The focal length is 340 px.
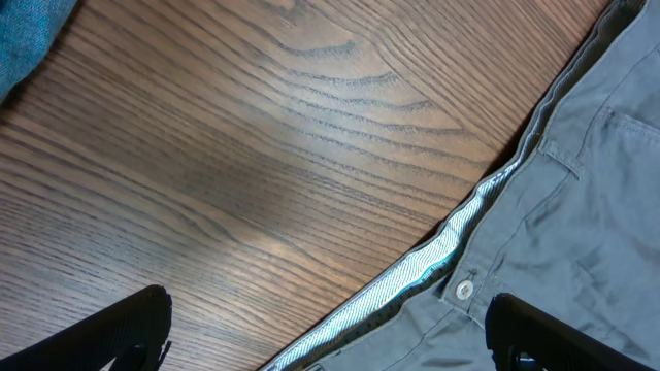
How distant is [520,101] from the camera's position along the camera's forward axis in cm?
23.0

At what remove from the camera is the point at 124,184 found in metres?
0.176

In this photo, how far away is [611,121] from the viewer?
0.257m

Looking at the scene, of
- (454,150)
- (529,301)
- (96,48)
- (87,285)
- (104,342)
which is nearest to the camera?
(104,342)

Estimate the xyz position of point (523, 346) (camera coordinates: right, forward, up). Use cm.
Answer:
(4.6, 7.9, -3.8)

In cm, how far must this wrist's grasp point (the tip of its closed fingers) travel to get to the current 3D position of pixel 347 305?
14.8

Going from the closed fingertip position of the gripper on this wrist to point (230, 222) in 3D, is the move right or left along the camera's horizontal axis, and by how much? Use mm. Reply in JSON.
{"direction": "left", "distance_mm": 58}

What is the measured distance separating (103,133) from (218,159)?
5.6cm

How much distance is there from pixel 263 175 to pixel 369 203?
71mm

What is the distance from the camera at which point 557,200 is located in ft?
0.863

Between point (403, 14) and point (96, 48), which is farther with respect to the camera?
point (403, 14)

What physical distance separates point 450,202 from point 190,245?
0.566 ft

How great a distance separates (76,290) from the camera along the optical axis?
0.601 ft

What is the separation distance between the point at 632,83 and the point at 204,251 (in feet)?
1.084

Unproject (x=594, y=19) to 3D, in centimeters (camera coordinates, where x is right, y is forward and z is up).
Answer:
(18.2, 22.8, 11.6)

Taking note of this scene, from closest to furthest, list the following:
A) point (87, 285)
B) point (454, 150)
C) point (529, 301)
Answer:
point (87, 285), point (454, 150), point (529, 301)

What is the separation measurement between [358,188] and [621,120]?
22.1cm

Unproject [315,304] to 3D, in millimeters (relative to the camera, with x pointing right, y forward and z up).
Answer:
(-11, 228, -80)

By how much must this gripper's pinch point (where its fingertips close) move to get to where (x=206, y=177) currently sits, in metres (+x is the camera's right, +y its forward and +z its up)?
(-0.068, 0.091, 0.039)

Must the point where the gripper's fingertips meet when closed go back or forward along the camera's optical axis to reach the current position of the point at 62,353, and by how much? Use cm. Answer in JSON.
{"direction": "back", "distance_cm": 3.7}

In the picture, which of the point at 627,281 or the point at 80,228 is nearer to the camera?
the point at 80,228

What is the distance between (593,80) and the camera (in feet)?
0.793

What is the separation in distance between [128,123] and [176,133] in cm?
2.3

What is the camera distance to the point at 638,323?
13.31 inches

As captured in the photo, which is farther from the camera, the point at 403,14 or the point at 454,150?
the point at 454,150

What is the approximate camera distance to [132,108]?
0.168 m

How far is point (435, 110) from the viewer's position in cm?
21.4
